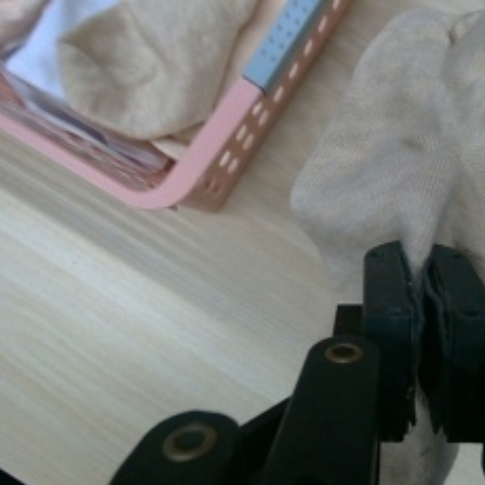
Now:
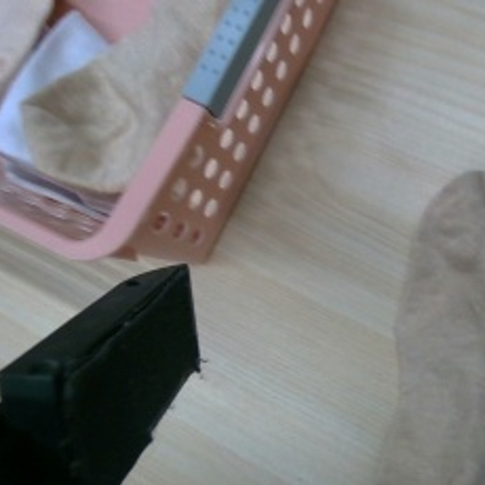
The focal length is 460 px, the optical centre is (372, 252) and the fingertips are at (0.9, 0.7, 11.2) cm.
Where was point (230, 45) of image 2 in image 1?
[289, 36]
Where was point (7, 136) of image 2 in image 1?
[37, 68]
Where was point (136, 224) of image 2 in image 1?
[194, 183]
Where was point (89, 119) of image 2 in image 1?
[115, 60]
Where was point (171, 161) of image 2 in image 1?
[229, 132]
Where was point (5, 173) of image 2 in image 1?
[25, 102]
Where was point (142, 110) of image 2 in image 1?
[174, 64]
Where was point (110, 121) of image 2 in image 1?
[136, 66]
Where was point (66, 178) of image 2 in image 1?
[98, 120]
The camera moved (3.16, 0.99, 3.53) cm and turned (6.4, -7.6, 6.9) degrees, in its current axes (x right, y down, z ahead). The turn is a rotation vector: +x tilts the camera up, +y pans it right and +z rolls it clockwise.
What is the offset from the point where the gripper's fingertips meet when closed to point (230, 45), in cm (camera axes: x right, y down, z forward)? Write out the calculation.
In image 1: (289, 36)
Lens distortion: small
Without the rotation = (289, 36) rotated by (-6.4, 7.6, -6.9) degrees = (332, 106)
Shift in x = 332 - 230 = 102 px
Pixels from centre = 332 - 372 = -40 px
Depth = (focal length × move right - pixels from centre × move ahead) / shift = (460 × 3.16 - (-40) × 3.53) / 102 = (1453.6 - (-141.2)) / 102 = 1594.8 / 102 = 15.6 cm
Right of the camera = (x - centre x) × depth / focal length = (230 - 372) × 15.6 / 460 = -4.8 cm
Down from the camera = (y - centre y) × depth / focal length = (45 - 252) × 15.6 / 460 = -7.0 cm
Offset = (right, down, depth) - fingertips = (-4.8, -7.0, 15.6) - (0.9, 0.7, 11.2) = (-5.7, -7.7, 4.4) cm
Would closing now pinch that exact spot? no
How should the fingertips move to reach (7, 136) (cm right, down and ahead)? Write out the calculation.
In image 1: (37, 68)
Lens distortion: small
Without the rotation = (37, 68) rotated by (-6.4, 7.6, -6.9) degrees = (117, 170)
Shift in x = 117 - 7 = 110 px
Pixels from centre = 117 - 372 = -255 px
Depth = (focal length × move right - pixels from centre × move ahead) / shift = (460 × 3.16 - (-255) × 3.53) / 110 = (1453.6 - (-900.15)) / 110 = 2353.75 / 110 = 21.4 cm
Right of the camera ≈ -17.2 cm
Down from the camera ≈ -5.5 cm
Offset = (right, down, depth) - fingertips = (-17.2, -5.5, 21.4) - (0.9, 0.7, 11.2) = (-18.1, -6.2, 10.2) cm
Would closing now pinch that exact spot? no
